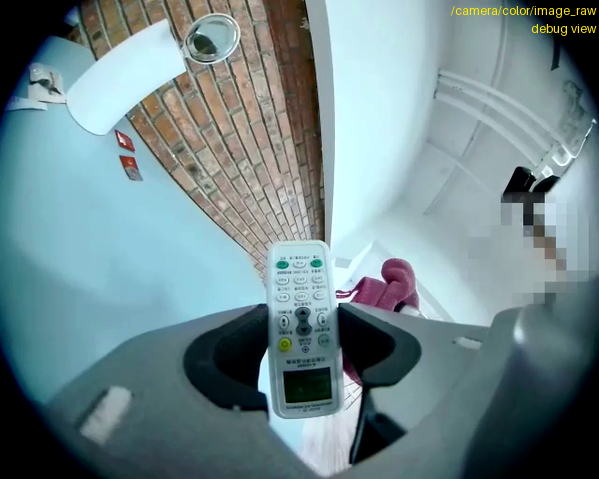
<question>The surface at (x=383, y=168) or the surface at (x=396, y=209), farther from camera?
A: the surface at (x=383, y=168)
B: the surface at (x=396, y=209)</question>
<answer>B: the surface at (x=396, y=209)</answer>
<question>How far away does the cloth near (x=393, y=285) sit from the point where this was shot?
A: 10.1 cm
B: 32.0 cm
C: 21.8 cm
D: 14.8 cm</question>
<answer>A: 10.1 cm</answer>
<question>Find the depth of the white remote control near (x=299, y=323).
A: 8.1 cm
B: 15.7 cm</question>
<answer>A: 8.1 cm</answer>
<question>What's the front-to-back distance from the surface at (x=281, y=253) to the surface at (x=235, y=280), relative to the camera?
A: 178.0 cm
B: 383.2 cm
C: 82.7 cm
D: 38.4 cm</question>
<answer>D: 38.4 cm</answer>
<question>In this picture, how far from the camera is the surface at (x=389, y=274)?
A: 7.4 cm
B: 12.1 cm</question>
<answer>B: 12.1 cm</answer>
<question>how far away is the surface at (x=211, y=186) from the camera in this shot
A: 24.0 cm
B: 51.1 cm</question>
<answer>B: 51.1 cm</answer>
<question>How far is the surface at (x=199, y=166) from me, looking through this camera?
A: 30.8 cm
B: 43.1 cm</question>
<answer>B: 43.1 cm</answer>
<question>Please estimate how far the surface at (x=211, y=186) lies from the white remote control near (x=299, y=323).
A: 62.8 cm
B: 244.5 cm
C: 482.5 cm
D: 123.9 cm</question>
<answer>A: 62.8 cm</answer>
